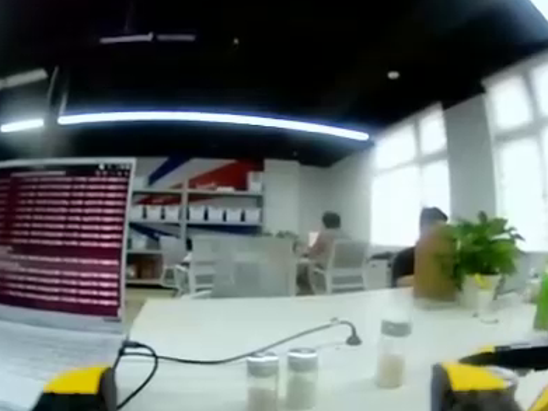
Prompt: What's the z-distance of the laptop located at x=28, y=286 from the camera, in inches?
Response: 11.4in.

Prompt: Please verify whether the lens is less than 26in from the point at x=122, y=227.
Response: Yes.

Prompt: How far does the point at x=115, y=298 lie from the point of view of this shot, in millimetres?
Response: 328mm.

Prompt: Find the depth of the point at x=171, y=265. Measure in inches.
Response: 123.3in.

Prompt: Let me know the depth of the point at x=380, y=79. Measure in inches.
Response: 112.0in.

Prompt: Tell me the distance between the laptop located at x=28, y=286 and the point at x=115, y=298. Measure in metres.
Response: 0.141m.

